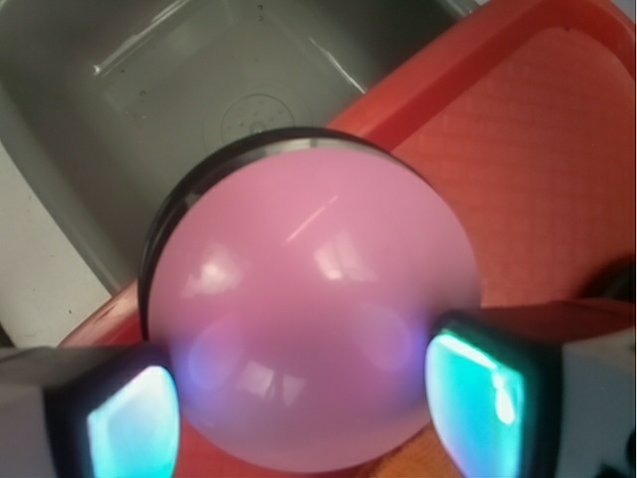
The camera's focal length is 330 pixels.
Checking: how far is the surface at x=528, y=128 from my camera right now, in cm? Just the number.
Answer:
11.5
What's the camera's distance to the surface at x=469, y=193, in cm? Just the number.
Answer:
11.2
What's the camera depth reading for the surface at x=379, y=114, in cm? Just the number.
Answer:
10.0
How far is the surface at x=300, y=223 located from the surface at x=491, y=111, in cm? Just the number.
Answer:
9.5
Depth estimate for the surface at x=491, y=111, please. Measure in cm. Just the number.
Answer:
11.5
